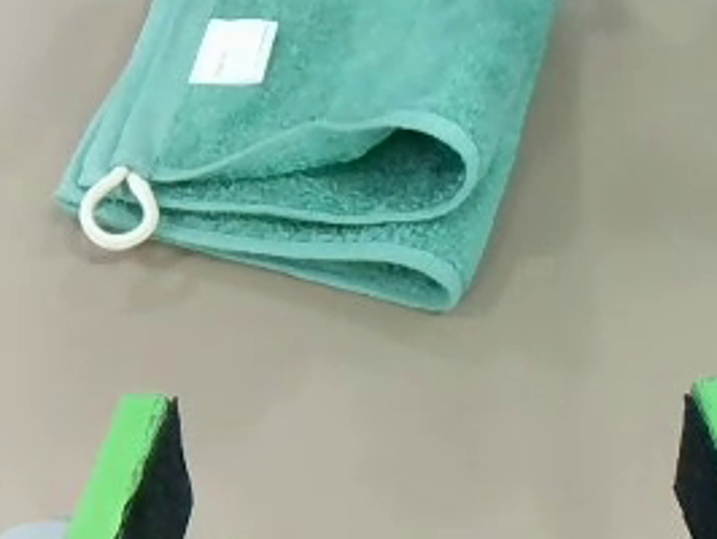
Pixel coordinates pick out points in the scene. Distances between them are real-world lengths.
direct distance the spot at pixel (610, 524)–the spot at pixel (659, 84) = 0.198 metres
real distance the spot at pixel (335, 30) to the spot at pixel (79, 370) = 0.174 metres
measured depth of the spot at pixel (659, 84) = 0.413 metres
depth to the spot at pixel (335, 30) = 0.401 metres
